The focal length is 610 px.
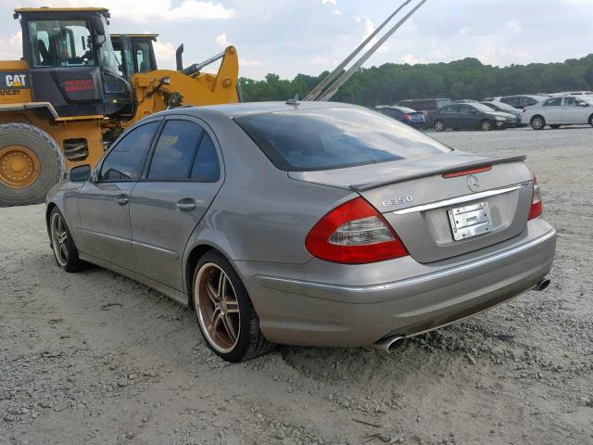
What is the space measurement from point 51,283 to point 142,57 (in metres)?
10.5

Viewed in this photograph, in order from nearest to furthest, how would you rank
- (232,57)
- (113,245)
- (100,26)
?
(113,245) < (100,26) < (232,57)

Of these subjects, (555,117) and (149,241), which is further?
(555,117)

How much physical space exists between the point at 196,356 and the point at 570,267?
3.13m

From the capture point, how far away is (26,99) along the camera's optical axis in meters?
10.8

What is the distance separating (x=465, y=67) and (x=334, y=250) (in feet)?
269

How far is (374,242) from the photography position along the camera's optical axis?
2.82 m

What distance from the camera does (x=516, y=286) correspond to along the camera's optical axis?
327 cm

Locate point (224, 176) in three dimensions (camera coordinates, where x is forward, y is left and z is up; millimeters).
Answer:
(3490, 413, 264)

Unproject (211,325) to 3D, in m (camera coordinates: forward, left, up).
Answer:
(3.70, 0.52, -0.63)

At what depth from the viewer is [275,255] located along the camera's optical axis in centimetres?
302

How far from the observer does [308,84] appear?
126ft

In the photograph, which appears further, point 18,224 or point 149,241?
point 18,224

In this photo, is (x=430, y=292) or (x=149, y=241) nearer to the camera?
(x=430, y=292)

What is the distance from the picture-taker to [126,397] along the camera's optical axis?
3.19 m

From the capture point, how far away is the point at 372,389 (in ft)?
10.2

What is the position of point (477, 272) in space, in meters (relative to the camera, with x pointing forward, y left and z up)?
(3.02, -0.90, -0.25)

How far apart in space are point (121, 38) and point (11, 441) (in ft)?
41.6

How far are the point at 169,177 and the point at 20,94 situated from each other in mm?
8077

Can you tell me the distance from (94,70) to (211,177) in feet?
27.3

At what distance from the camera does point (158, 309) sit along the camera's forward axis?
14.9 feet

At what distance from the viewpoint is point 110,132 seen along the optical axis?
40.2 feet

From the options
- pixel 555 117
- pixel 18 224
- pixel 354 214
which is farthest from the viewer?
pixel 555 117
